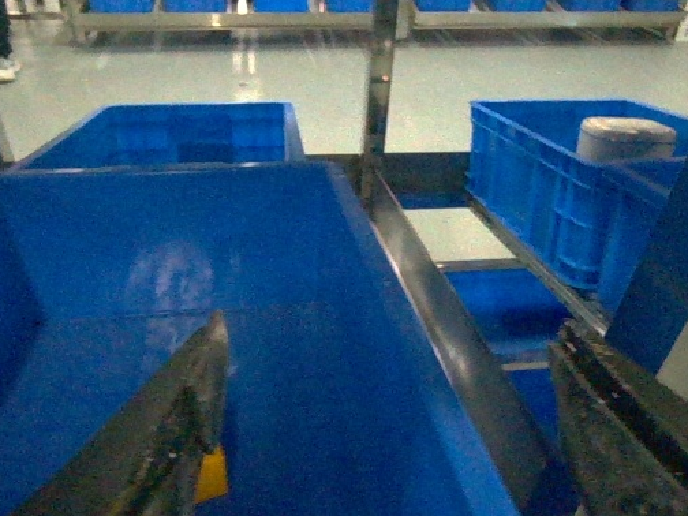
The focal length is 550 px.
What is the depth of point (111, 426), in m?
0.075
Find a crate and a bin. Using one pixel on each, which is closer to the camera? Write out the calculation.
Crate: at (123, 135), depth ≈ 97.5 cm
Bin: at (347, 436), depth ≈ 45.4 cm
Comparison: 45.4 < 97.5
Answer: bin
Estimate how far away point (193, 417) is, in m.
0.086
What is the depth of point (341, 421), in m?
0.470
